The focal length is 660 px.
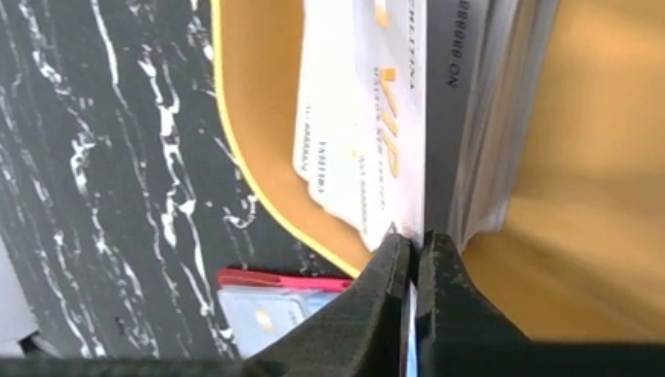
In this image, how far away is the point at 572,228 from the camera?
0.176m

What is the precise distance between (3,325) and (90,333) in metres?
0.215

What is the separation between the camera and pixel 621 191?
0.161 metres

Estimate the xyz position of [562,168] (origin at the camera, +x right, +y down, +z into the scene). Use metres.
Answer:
(0.062, -0.005, 0.171)

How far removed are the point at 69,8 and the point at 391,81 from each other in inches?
10.72

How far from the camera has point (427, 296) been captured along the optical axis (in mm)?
100

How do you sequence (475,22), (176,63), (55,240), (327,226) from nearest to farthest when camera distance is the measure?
(475,22) → (327,226) → (176,63) → (55,240)

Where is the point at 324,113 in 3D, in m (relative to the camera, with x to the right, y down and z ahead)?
(-0.002, -0.021, 0.188)

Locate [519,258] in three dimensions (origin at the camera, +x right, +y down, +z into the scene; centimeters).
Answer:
(5.4, 2.0, 18.6)

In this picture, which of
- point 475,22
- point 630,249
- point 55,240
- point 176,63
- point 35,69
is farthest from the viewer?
point 55,240

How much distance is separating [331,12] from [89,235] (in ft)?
1.191

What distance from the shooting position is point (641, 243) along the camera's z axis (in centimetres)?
16.2

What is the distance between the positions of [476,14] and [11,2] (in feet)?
1.220

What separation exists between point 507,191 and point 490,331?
10.3 cm

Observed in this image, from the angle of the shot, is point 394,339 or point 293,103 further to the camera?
point 293,103

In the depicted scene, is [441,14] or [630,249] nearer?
[441,14]

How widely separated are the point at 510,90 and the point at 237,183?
6.77 inches

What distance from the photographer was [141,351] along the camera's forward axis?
499 millimetres

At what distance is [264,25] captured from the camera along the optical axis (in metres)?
0.196

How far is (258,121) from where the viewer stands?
20.8 centimetres

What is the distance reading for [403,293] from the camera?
10.6 centimetres

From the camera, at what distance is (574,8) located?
0.489 feet

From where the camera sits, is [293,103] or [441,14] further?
[293,103]
